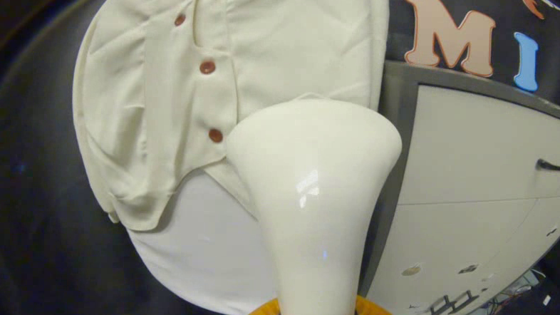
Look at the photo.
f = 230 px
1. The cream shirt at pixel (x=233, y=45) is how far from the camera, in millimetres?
177 mm.
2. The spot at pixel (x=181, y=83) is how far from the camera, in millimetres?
190 mm.
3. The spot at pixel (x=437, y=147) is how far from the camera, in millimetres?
168 mm.
